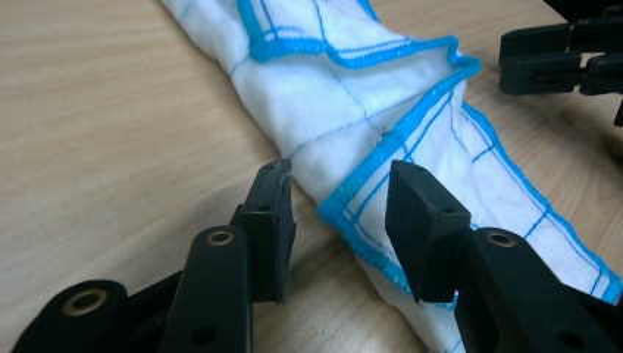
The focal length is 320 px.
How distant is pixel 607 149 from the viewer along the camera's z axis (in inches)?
9.53

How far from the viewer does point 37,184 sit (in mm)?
103

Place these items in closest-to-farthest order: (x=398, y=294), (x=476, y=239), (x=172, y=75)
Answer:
(x=476, y=239)
(x=398, y=294)
(x=172, y=75)

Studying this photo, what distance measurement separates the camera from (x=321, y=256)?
0.123 metres

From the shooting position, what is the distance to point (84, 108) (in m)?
0.121

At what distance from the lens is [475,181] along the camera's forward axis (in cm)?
16.7

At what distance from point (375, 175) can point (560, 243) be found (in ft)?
0.418

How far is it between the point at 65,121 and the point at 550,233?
231 mm

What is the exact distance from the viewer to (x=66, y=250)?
0.097 m

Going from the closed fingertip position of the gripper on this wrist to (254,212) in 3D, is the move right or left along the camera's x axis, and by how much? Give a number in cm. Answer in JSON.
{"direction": "left", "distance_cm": 2.2}

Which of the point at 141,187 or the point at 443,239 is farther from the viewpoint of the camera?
the point at 141,187

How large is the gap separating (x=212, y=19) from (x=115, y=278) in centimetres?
11.5

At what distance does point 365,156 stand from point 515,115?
0.164 metres

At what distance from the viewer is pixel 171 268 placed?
104 millimetres

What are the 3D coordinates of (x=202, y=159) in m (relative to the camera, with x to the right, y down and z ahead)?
(-0.044, -0.007, 0.127)

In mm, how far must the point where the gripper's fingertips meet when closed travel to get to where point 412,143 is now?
38

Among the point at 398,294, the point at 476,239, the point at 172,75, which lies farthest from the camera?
the point at 172,75

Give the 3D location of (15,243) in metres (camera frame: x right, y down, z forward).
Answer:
(-0.088, 0.020, 0.094)

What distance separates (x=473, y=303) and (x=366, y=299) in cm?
6.0

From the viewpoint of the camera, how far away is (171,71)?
0.143 metres

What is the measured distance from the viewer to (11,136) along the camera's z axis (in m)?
0.108

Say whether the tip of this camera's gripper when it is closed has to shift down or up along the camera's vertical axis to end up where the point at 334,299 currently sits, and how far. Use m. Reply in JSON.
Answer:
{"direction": "down", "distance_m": 0.037}

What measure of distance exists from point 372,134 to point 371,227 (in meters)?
0.050

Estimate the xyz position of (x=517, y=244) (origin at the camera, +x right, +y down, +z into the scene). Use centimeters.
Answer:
(4.3, 1.4, 6.6)

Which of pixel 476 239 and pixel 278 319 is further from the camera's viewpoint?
pixel 278 319

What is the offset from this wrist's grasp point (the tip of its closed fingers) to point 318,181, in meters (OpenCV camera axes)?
(-0.007, -0.006, 0.002)

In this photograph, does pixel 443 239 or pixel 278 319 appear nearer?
pixel 443 239
